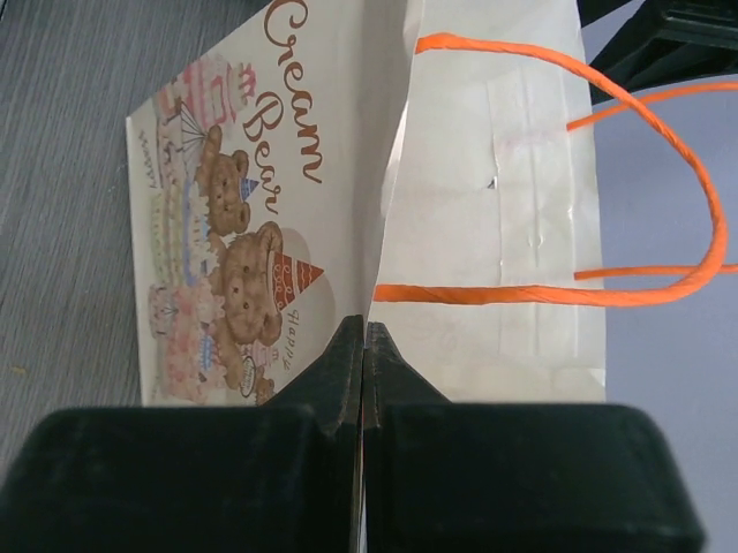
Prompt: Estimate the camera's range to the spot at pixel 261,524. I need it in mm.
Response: I'd say 29 millimetres.

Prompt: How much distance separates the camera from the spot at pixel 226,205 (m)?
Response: It's roughly 0.214 metres from the lens.

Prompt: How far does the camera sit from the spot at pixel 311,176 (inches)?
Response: The depth is 6.8 inches.

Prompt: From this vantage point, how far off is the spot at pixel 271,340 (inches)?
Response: About 7.4 inches.

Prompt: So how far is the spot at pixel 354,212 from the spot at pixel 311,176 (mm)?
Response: I get 29 millimetres.

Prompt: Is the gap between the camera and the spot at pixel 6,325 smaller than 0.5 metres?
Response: Yes

